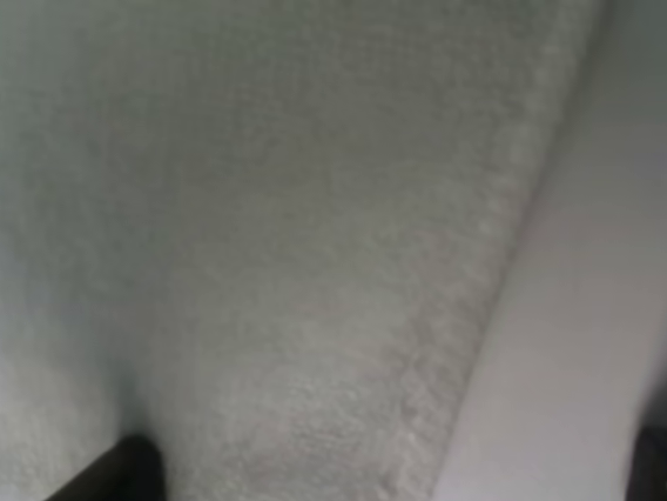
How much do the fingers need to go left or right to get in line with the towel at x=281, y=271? left by 17mm
